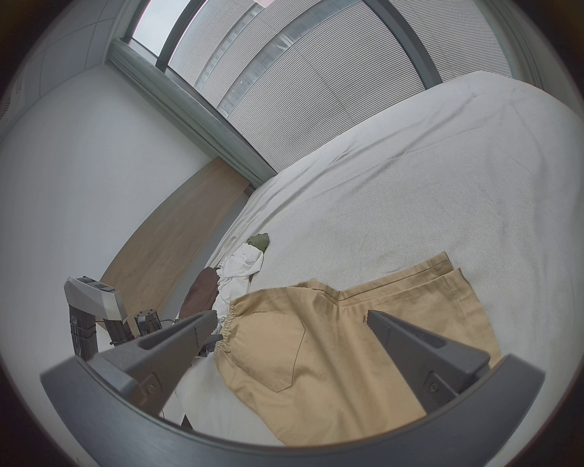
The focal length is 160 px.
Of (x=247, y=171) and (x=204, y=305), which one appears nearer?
(x=204, y=305)

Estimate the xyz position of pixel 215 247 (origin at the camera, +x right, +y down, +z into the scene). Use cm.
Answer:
(-53.2, 9.4, 104.0)

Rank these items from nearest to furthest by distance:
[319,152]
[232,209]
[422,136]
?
[422,136] → [319,152] → [232,209]

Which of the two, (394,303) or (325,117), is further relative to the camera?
(325,117)

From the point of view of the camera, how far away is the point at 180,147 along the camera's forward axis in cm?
106.9

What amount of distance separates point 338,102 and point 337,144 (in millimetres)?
411

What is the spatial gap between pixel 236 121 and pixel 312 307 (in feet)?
4.771

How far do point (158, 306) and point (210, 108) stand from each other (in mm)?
1486

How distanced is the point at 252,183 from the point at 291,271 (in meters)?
1.234

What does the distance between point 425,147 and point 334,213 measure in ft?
0.962

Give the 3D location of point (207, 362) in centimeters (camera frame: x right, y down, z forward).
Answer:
(-22.8, 35.0, 32.6)

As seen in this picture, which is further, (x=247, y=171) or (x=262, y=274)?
(x=247, y=171)

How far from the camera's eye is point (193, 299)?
530mm

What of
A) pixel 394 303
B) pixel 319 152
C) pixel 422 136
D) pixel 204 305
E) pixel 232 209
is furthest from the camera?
pixel 232 209

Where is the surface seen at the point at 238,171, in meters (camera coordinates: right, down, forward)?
(-0.475, -0.560, 1.314)

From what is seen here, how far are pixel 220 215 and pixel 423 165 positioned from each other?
118.6 cm

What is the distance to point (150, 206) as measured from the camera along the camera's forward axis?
819 mm

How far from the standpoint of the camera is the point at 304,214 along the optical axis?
1.571 feet

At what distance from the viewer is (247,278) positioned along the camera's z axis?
446 millimetres

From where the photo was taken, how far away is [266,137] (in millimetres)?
1150

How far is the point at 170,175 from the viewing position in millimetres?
971

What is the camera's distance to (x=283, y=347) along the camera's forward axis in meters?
0.200

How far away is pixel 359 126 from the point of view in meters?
0.724
